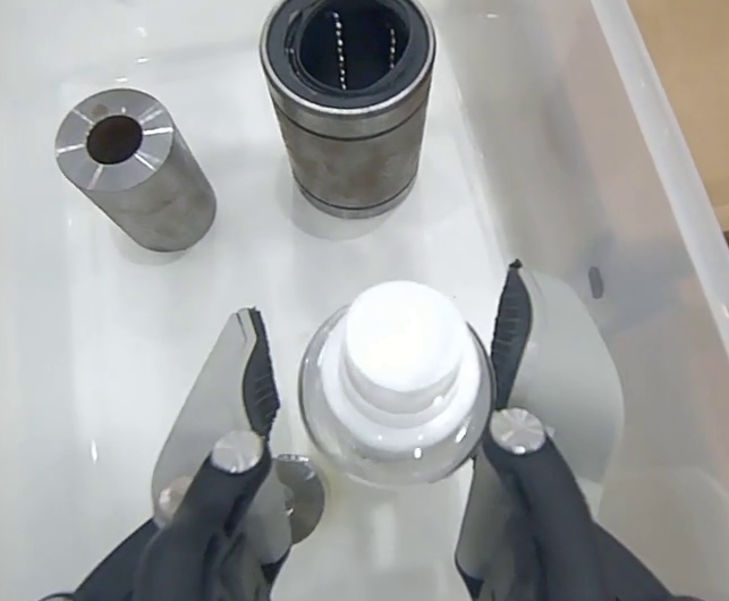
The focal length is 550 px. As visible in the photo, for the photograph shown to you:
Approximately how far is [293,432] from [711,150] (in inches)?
8.30

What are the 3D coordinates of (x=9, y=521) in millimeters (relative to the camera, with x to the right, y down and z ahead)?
(-127, 79, 193)

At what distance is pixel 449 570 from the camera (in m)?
0.184

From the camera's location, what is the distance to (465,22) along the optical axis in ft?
0.739

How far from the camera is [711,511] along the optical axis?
0.118m

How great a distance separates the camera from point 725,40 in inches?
9.37

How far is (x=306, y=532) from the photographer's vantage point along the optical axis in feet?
0.620

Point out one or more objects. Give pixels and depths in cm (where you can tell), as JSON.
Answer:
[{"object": "dark linear bearing", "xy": [349, 101], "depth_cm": 15.5}, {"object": "clear plastic bin", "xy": [666, 211]}, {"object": "clear dome", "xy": [403, 370]}, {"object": "plain steel cylinder", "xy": [134, 172], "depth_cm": 17.3}]

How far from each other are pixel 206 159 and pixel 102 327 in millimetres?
79

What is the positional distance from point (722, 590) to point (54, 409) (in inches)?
8.64

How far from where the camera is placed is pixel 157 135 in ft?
0.576

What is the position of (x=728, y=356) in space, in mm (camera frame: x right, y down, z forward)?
(74, 12, 105)

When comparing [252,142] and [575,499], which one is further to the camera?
[252,142]

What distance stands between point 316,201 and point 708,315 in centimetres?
14.7

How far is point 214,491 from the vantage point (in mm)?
82

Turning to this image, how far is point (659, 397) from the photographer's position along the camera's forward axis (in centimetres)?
13.2

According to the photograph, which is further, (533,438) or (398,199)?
(398,199)
